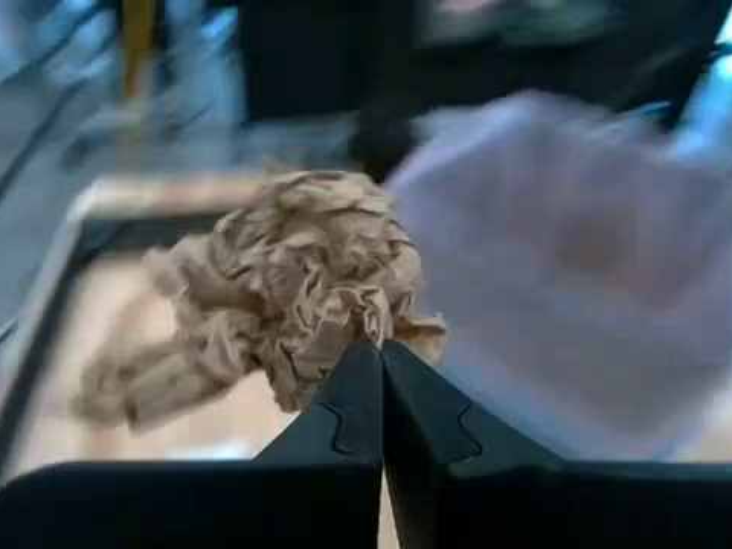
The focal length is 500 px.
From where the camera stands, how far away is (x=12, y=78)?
2230 mm

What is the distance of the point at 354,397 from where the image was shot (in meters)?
0.075

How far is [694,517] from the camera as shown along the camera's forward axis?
0.123 feet

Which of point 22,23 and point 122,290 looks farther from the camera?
point 22,23

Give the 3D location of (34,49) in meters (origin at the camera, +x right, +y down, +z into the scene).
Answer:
(-1.518, -1.029, 2.171)

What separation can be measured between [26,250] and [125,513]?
2190 mm

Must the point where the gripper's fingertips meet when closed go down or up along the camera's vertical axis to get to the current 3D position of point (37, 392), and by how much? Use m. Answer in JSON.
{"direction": "down", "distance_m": 0.090}

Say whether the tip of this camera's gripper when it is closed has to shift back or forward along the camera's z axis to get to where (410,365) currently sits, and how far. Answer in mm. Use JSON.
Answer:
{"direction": "back", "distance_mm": 20}

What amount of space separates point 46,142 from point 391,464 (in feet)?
9.827

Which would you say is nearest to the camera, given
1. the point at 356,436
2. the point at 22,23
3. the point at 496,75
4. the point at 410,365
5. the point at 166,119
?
the point at 356,436

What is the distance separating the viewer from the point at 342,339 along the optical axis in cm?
12.6

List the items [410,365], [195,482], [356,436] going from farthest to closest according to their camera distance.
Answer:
[410,365]
[356,436]
[195,482]

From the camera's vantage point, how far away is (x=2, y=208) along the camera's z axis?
2009 millimetres

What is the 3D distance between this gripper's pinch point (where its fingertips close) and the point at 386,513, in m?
0.318

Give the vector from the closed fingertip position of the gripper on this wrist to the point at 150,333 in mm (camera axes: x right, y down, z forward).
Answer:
(-230, 41, 393)

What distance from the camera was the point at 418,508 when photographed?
73 mm

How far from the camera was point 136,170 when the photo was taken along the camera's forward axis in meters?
2.292

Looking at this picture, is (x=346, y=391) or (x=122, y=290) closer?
(x=346, y=391)

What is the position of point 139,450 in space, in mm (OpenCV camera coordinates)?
(-192, 150, 406)

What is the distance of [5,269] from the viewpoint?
172.8 centimetres

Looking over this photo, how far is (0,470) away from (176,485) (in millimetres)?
473

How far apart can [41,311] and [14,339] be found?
0.129 ft

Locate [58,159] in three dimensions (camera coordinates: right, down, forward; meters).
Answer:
(-1.510, -0.565, 2.338)

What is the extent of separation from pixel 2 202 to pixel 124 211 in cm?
190.5

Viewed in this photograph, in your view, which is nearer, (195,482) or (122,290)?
(195,482)

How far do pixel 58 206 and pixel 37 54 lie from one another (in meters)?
0.765

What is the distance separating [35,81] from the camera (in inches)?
88.98
